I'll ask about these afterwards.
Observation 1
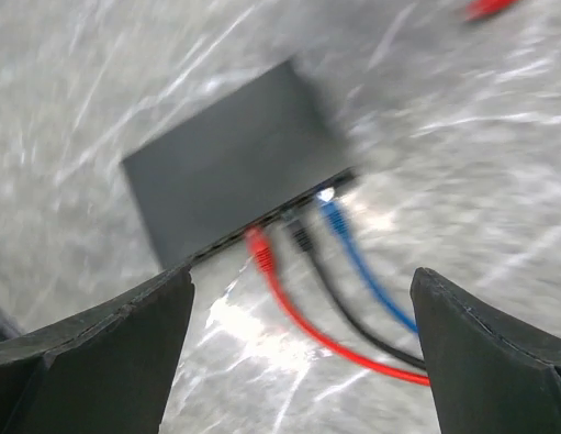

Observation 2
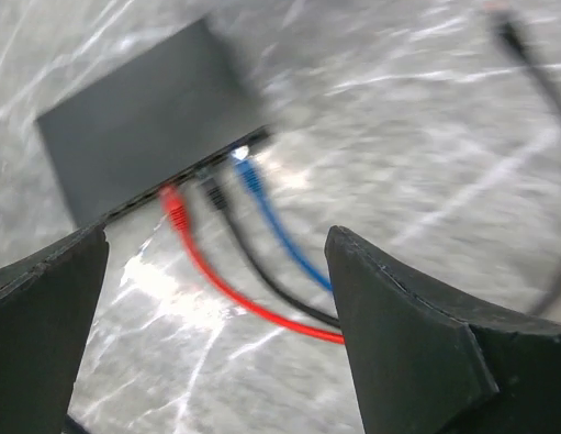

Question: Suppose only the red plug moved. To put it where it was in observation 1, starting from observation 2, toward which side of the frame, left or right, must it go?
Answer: right

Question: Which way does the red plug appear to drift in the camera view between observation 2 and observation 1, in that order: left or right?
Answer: right

